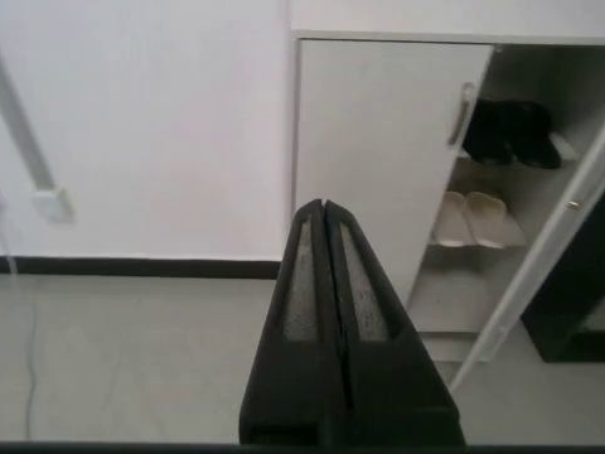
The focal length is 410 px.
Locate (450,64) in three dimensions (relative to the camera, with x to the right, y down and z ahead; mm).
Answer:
(177, -194, 501)

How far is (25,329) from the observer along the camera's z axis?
38.76 inches

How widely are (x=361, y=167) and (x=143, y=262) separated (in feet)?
2.36

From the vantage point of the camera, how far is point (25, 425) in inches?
32.69

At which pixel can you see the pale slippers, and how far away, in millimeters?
[497,222], 832 millimeters

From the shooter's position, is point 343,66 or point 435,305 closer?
point 343,66

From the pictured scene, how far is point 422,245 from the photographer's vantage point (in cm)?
71.0

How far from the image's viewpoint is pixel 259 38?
715mm

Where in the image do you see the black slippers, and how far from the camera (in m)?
(499,130), 0.707 m

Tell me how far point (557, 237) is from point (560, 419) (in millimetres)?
501

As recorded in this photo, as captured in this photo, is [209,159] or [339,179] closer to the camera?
[339,179]

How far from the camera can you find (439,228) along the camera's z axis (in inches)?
31.50

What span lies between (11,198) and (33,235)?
0.12 meters

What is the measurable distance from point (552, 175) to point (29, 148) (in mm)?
1017

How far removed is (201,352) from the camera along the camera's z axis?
0.97 metres

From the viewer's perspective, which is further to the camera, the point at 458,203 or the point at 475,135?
the point at 458,203

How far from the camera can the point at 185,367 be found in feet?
3.08

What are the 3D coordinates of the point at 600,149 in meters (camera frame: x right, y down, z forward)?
(0.402, -0.105, 0.566)

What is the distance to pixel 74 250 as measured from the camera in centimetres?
104.2
